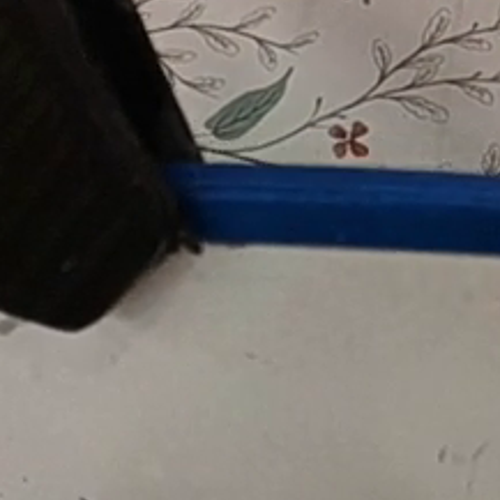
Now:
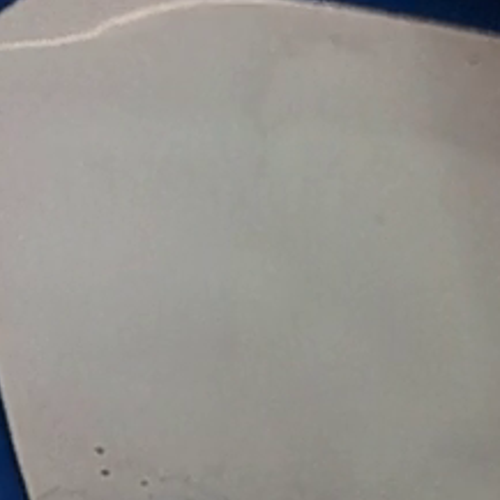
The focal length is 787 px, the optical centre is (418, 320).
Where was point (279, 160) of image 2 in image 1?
out of view
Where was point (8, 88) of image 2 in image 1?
out of view
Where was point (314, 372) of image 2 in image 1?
out of view
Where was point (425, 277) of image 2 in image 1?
out of view
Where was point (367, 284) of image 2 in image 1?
out of view
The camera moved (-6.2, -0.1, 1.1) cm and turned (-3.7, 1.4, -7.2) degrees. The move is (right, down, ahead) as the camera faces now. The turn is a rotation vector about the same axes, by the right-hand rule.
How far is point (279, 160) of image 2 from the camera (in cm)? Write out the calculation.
Match in image 1: out of view, so can't triangulate
Estimated depth ≈ 5.6 cm
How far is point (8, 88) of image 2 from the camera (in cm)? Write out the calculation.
Match in image 1: out of view, so can't triangulate
Estimated depth ≈ 5.2 cm
